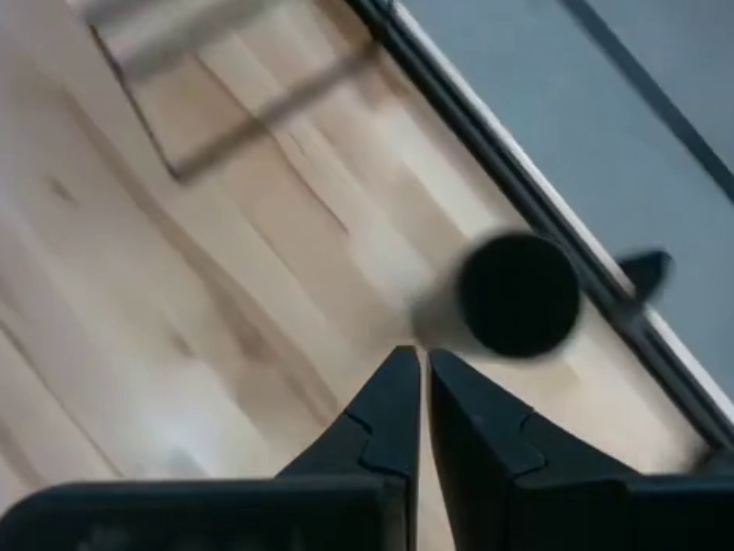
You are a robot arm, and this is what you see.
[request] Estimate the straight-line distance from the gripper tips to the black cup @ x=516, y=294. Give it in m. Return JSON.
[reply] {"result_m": 0.228}
